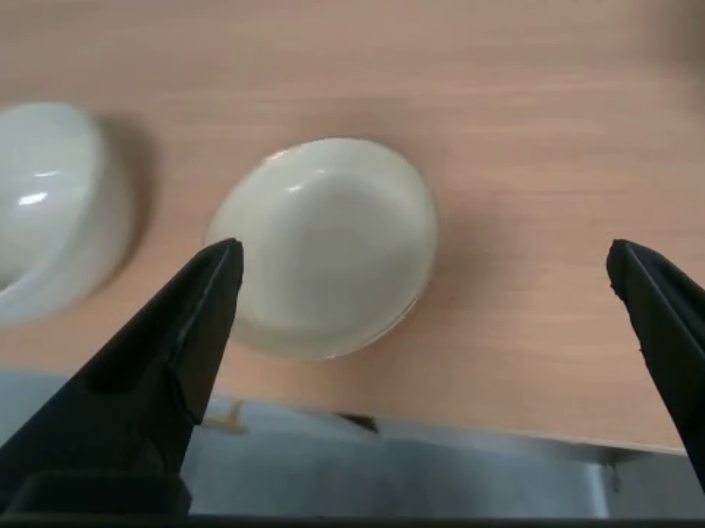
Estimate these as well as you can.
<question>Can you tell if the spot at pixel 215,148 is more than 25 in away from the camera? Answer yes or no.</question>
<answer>No</answer>
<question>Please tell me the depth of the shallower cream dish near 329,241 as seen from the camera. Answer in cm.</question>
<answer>30.3 cm</answer>
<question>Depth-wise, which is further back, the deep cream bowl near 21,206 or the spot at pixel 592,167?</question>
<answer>The deep cream bowl near 21,206</answer>
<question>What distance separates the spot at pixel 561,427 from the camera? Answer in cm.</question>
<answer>22.1 cm</answer>
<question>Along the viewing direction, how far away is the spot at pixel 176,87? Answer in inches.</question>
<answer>16.5 in</answer>
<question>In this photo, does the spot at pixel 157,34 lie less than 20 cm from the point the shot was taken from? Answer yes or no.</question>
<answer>No</answer>
